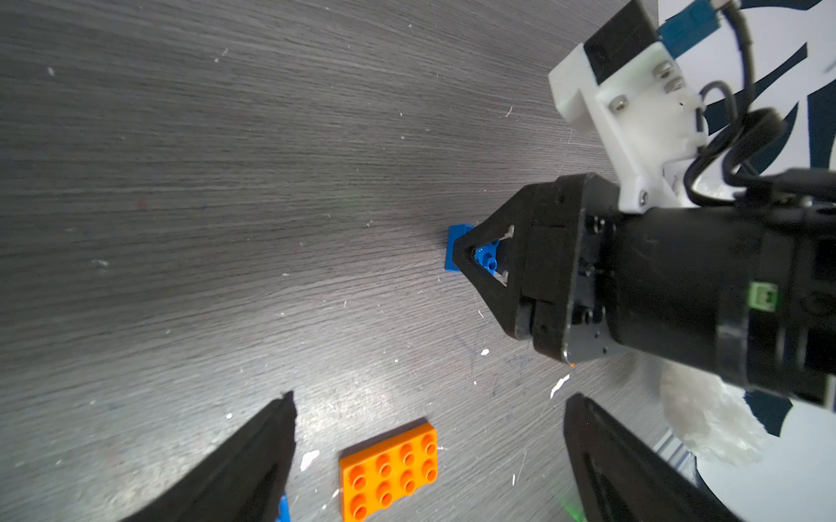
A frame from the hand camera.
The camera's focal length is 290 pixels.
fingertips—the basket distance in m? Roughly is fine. Not in view
